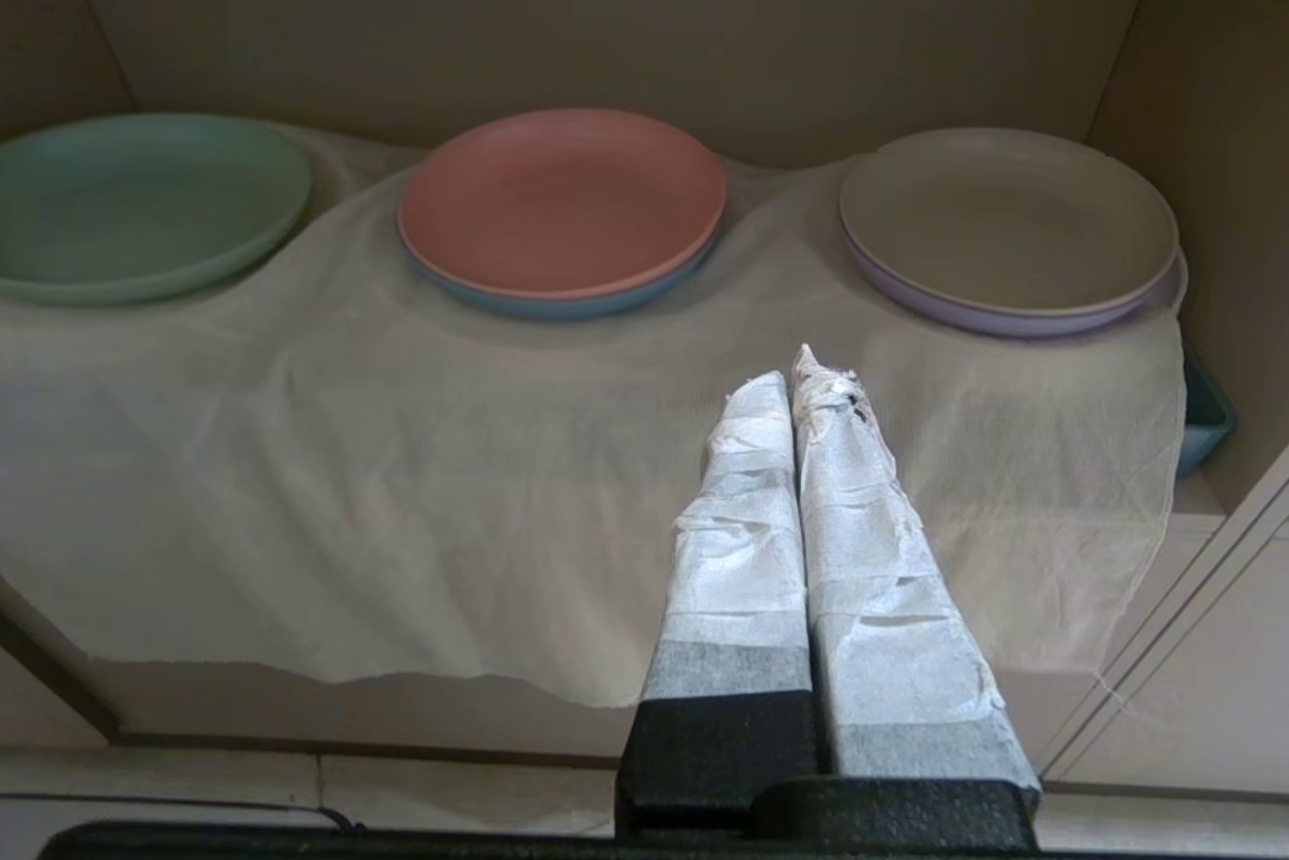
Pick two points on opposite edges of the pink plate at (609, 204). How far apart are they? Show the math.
Real span ~ 19.3 cm
Opposite edges: (401, 204), (723, 204)
Span in pixels = 723 - 401 = 322 px
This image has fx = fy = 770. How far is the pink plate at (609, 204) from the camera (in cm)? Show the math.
Depth = focal length * real span / span in pixels = 770 * 19.3 / 322 = 46.2 cm
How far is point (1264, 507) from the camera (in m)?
0.44
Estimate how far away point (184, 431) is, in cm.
40.1
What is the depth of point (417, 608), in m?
0.48
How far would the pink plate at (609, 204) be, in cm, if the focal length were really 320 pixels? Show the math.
Depth = focal length * real span / span in pixels = 320 * 19.3 / 322 = 19.2 cm
